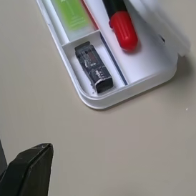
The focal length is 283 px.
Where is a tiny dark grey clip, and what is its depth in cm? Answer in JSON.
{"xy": [93, 66], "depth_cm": 23.2}
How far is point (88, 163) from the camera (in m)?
0.216
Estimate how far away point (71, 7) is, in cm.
25.1
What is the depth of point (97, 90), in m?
0.230
